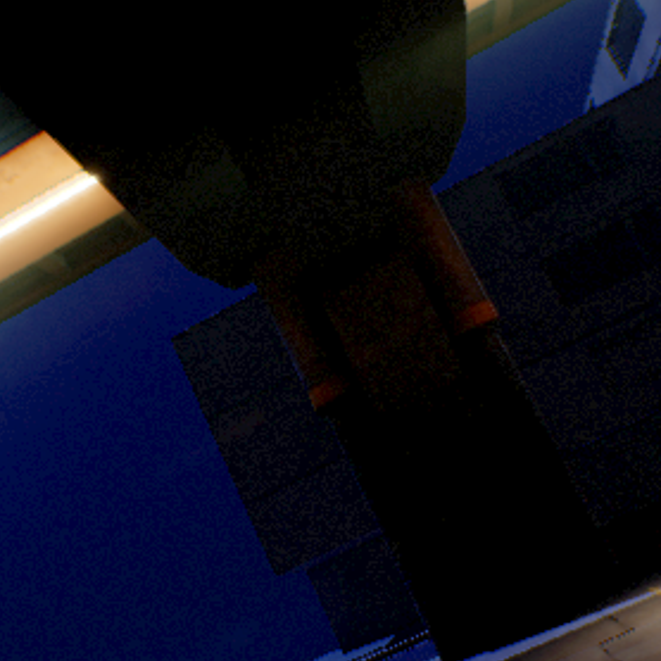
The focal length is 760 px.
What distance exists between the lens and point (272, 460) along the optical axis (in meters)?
23.5

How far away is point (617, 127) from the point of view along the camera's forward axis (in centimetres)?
2439

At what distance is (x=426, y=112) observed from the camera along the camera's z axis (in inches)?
420

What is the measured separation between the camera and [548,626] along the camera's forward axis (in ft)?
34.6

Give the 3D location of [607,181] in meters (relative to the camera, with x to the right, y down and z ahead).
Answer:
(8.15, -4.08, 23.98)

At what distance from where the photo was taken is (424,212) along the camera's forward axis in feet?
42.7

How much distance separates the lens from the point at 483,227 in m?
24.3

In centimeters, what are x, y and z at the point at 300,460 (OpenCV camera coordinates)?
(-94, 418, 2335)

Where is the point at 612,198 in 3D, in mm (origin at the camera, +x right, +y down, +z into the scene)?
(8271, -3586, 23824)

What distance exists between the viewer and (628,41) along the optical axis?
33.6 meters

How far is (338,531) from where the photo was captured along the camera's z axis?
73.9 ft

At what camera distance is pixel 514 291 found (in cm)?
2359
